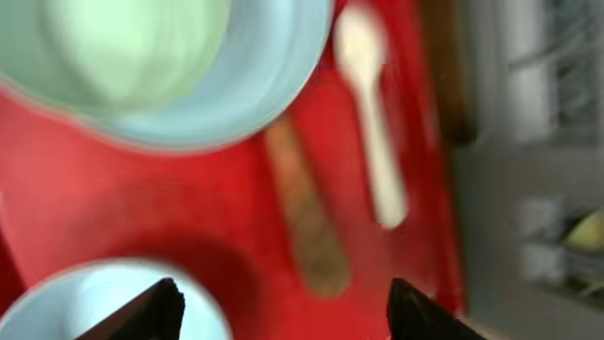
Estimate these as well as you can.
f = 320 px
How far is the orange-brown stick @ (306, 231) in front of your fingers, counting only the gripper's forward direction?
Around 4.2 in
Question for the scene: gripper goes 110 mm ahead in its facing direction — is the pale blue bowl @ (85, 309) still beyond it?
No
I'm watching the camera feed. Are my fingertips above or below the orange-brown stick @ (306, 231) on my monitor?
Below
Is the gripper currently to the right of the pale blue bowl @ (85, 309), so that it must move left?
Yes
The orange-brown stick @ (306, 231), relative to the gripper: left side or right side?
Right
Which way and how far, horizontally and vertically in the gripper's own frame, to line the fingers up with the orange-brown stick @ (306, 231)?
Right: 0.6 in / down: 2.1 in
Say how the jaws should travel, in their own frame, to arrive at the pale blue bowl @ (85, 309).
Left: 4.9 in / down: 3.5 in / forward: 2.9 in
